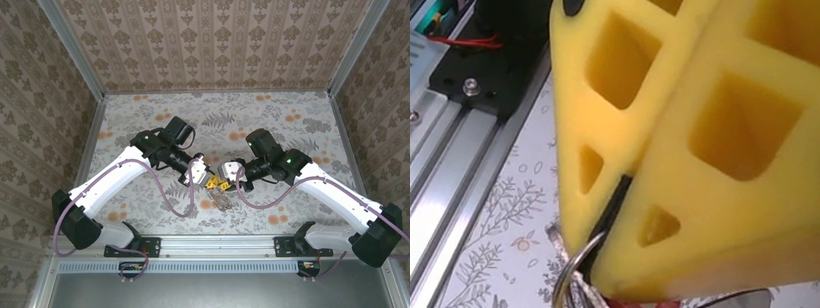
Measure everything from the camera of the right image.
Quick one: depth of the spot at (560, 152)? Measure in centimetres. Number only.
7.1
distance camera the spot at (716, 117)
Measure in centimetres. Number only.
5.8
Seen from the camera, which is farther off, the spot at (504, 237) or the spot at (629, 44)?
spot at (504, 237)
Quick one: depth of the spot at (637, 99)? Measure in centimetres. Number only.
6.3
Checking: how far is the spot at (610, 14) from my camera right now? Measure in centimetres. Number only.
6.6
